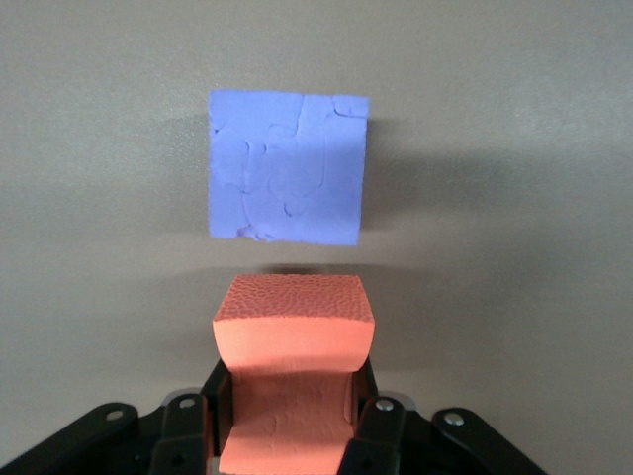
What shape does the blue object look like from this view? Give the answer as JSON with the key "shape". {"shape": "roughly square"}
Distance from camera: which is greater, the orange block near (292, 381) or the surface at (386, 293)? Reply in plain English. Looks like the surface at (386, 293).
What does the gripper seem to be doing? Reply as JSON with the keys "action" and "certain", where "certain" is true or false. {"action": "holding a block, perhaps to place it on or near another block", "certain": false}
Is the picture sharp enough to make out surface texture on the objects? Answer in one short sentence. Yes, it is sharp enough to show creases and bumps on their surfaces.
